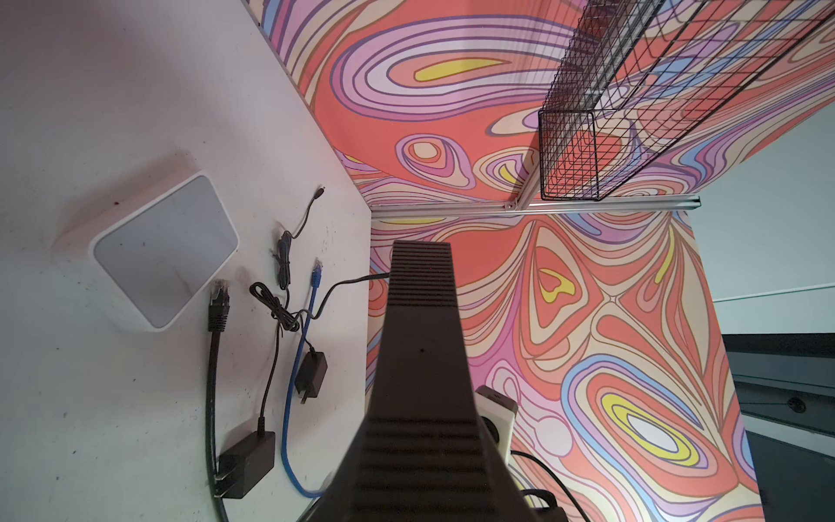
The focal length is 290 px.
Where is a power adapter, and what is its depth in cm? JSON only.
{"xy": [248, 461], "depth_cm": 27.0}
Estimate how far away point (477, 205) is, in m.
0.891
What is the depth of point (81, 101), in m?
0.171
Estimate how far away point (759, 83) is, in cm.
50.2
